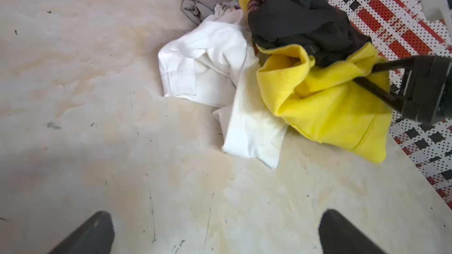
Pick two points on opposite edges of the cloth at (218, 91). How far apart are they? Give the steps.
True size ~ 16.6 cm
Endpoints: (194, 29), (244, 157)
Size in pixels = sqrt((244 - 194)**2 + (157 - 29)**2) = 137 px
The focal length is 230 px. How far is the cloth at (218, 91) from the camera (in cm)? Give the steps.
Depth = focal length * true size / size in pixels = 230 * 16.6 / 137 = 27.9 cm
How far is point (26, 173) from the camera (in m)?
0.176
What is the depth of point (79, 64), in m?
0.252
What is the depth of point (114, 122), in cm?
23.5
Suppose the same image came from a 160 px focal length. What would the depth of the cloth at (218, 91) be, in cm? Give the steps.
Depth = focal length * true size / size in pixels = 160 * 16.6 / 137 = 19.4 cm
